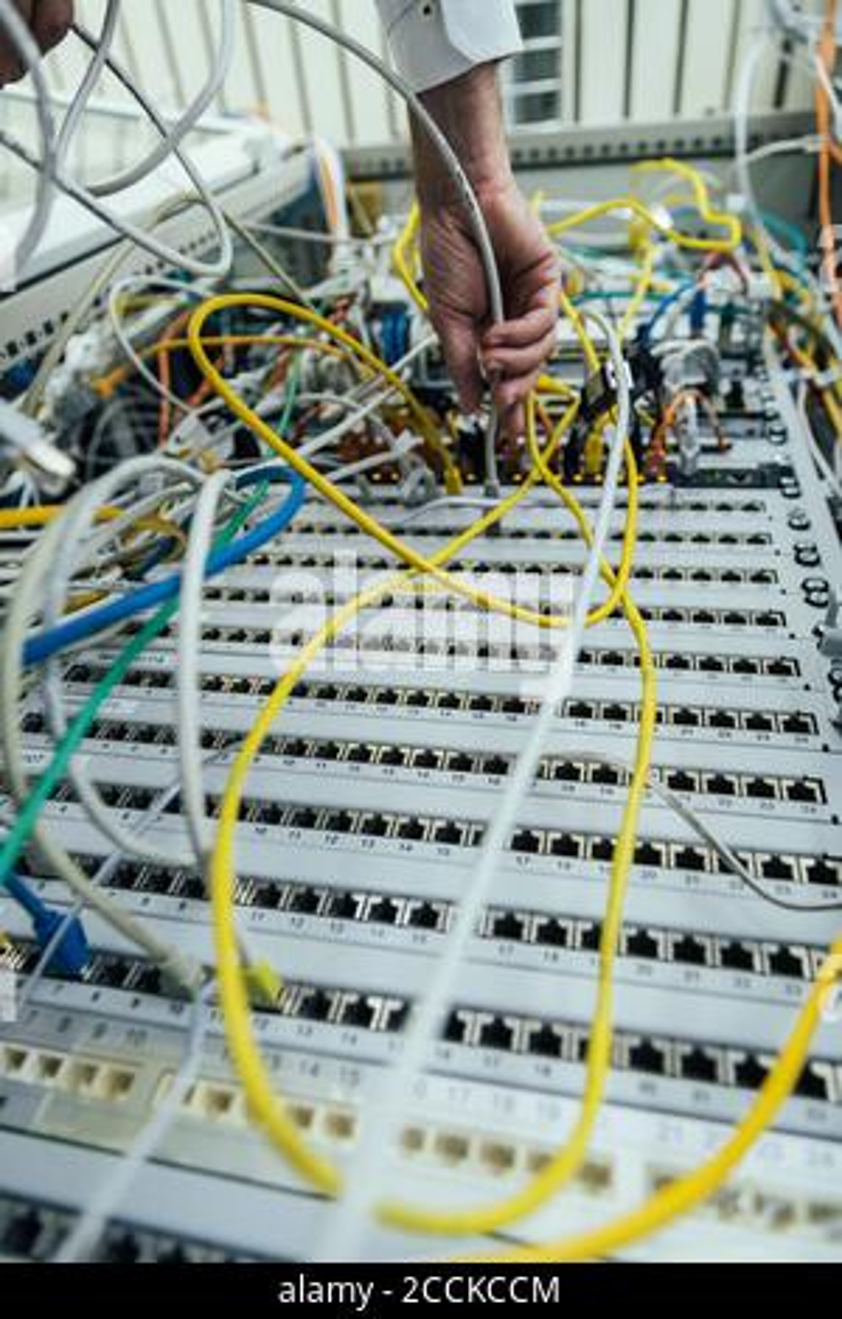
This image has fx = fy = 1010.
Point (124, 1090) and the patch panel row at (470, 764): which one is nearer to the camera? Return JSON.

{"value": "point (124, 1090)"}

Which one's nearer, point (242, 599) or point (722, 764)? Return JSON.

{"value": "point (722, 764)"}

What depth does the camera see point (15, 1034) at? I need it in millimetres. Return JSON.

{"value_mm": 466}

